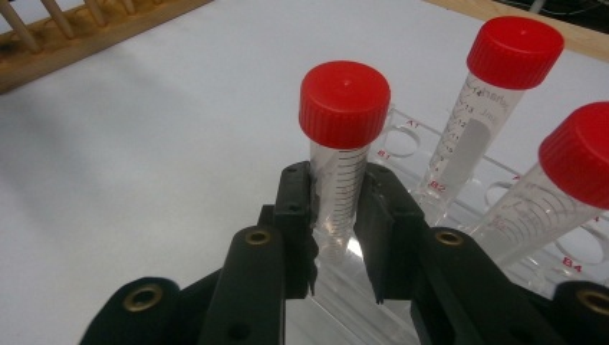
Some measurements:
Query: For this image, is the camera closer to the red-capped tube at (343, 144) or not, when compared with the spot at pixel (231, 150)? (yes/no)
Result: Yes
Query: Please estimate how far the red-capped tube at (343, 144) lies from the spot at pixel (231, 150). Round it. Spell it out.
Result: Seventeen centimetres
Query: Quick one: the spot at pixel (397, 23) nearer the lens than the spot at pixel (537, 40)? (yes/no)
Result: No
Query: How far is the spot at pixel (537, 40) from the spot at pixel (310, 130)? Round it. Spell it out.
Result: Seven centimetres
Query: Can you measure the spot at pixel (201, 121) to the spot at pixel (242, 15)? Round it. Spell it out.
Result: Sixteen centimetres
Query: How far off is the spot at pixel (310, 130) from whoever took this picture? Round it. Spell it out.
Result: Six centimetres
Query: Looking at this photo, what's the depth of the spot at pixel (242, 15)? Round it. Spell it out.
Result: Thirty-four centimetres
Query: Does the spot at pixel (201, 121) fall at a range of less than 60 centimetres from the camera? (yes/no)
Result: Yes
